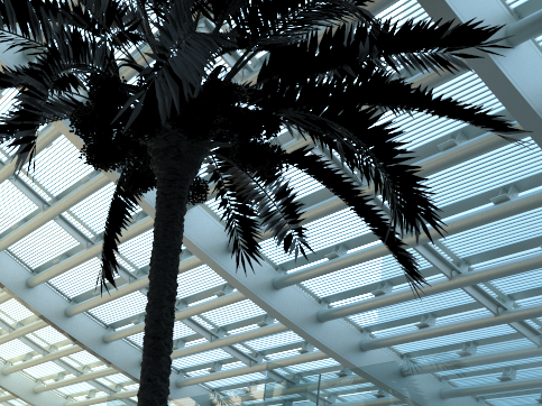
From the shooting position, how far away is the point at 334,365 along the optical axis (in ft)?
59.1

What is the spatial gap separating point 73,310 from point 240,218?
1013cm

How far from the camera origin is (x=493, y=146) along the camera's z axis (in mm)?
10938

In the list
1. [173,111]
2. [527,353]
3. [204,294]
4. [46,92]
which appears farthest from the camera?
[204,294]

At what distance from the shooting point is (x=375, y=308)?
1463 cm

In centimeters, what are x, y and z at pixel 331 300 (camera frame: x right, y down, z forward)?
(97, 150, 1576)

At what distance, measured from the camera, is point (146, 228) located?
1552cm

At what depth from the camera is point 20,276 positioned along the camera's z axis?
19.4m

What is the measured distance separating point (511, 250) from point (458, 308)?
1.94 meters

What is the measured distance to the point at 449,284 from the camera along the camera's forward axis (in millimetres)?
13365

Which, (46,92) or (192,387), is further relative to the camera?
(192,387)

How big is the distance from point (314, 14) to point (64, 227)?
10.5 metres

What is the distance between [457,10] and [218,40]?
352 centimetres

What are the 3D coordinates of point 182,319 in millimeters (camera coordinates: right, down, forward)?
(-1573, 2006, 17566)

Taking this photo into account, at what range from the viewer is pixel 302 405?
7.56 metres

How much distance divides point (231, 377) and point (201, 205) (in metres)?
5.24

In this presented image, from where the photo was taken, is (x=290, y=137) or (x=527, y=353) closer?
(x=527, y=353)

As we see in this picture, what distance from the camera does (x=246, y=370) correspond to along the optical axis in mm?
18581

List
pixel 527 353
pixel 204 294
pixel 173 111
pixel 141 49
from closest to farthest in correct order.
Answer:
1. pixel 527 353
2. pixel 173 111
3. pixel 141 49
4. pixel 204 294

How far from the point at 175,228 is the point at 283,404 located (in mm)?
1634

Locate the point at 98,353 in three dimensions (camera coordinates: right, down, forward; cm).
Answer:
(-353, 298, 1988)

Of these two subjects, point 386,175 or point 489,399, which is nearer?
point 489,399

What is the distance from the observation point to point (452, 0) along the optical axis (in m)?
9.54
